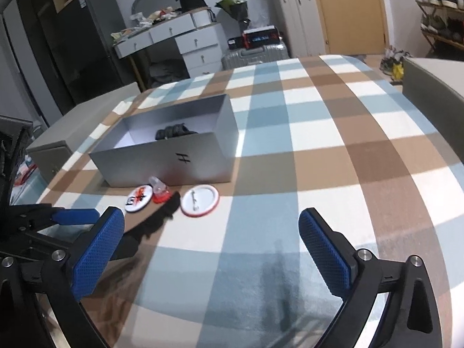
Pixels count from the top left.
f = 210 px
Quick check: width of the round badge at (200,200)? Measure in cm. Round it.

I'd estimate 4 centimeters.

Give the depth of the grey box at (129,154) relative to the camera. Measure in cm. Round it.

It's about 23 centimeters away.

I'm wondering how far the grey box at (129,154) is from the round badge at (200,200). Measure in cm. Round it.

About 10 centimeters, straight-line.

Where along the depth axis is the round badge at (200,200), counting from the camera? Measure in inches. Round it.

The depth is 8 inches.

